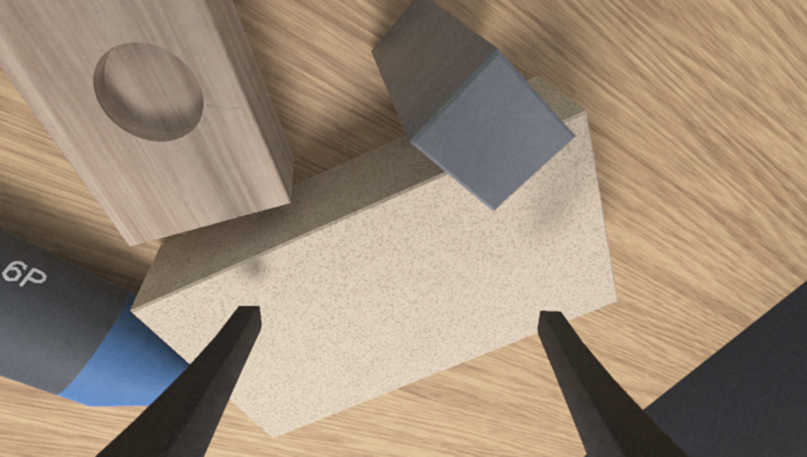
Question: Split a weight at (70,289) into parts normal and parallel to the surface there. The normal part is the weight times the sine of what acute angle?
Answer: 7 degrees

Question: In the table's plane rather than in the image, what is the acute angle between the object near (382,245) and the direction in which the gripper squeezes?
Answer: 23 degrees

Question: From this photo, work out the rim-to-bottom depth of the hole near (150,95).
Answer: 0.8 centimeters

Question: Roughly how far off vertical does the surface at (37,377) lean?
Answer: 85 degrees

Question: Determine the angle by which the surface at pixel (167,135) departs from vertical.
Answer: 1 degree

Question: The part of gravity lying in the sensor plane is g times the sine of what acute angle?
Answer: 35 degrees

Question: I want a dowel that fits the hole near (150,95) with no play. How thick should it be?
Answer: 2.7 centimeters

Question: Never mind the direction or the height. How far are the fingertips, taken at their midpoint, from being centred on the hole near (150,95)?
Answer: 9.3 centimeters

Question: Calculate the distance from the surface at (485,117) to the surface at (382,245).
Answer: 7.4 centimeters

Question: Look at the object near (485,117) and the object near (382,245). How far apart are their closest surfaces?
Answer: 0.8 centimeters

